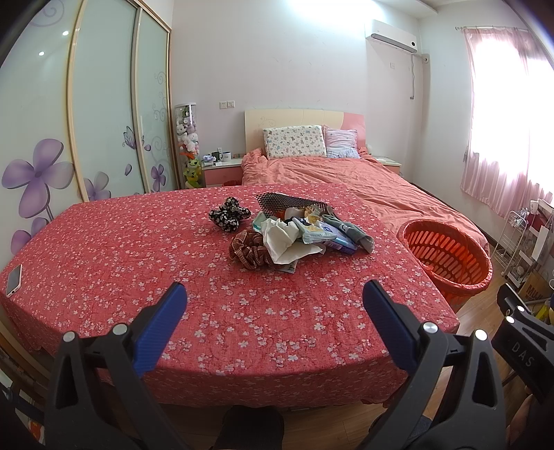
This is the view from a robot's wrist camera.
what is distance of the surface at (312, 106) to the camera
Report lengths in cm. 216.9
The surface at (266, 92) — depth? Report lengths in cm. 203.8
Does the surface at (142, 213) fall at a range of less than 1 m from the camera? yes
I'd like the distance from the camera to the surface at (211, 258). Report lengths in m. 0.344
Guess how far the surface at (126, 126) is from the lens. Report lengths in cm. 118.5
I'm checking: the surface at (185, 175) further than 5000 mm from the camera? no
